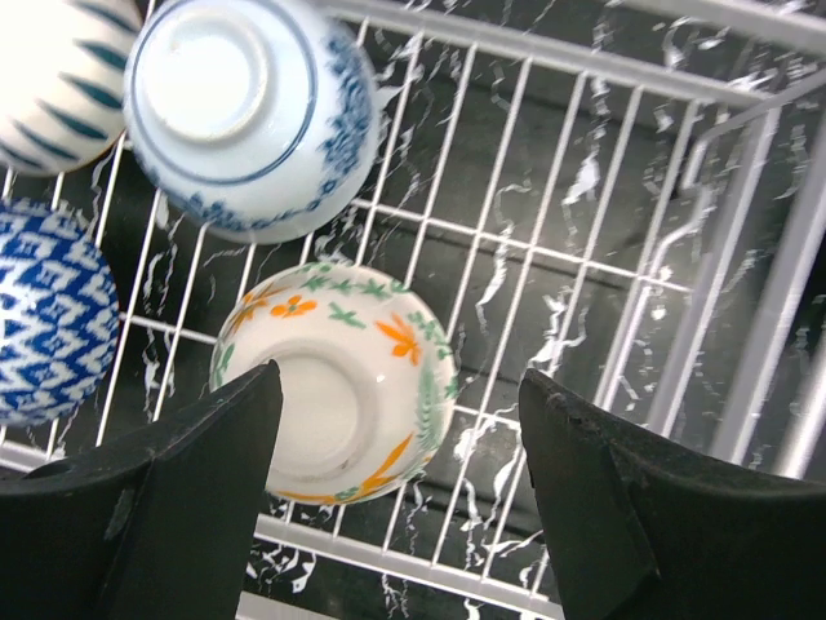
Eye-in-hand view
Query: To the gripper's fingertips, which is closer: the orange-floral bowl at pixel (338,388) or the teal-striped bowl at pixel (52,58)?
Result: The orange-floral bowl.
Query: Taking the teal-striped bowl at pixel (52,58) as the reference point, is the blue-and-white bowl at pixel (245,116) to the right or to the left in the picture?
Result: Right.
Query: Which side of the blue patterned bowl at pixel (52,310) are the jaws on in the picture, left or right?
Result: Right.
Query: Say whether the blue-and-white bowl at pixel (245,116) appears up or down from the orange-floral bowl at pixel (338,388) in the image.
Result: Up.
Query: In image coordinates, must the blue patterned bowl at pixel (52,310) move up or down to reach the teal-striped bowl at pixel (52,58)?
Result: Up.
